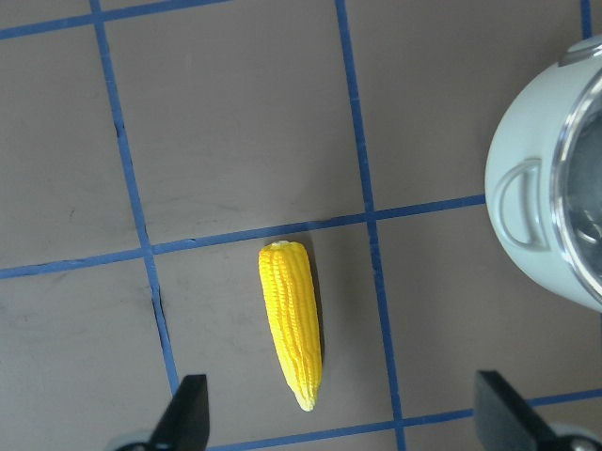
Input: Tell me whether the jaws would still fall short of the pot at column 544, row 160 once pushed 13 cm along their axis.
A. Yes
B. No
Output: A.
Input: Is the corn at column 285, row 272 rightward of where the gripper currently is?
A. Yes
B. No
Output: B.
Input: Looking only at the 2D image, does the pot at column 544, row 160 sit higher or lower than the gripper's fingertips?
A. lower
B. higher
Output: B.
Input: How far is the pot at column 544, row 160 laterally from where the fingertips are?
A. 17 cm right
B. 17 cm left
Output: A.
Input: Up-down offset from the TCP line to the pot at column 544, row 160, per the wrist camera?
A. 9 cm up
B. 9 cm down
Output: A.
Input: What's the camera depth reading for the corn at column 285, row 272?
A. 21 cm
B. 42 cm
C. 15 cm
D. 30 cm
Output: B.
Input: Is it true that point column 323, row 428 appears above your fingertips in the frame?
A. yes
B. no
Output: B.
